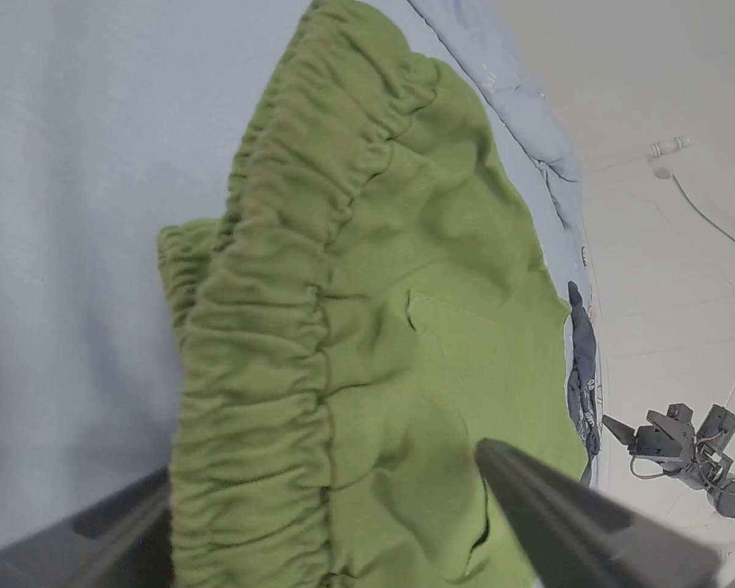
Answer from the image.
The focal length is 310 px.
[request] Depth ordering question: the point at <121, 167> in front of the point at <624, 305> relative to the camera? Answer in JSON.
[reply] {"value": true}
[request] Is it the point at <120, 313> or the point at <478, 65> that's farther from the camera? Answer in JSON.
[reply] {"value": "point at <478, 65>"}
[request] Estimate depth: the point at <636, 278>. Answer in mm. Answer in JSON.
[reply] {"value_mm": 880}
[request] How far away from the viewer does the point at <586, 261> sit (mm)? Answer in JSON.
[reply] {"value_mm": 1036}
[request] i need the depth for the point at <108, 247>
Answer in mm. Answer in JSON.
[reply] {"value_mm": 66}
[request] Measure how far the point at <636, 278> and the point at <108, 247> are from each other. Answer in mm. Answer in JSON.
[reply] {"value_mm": 1282}
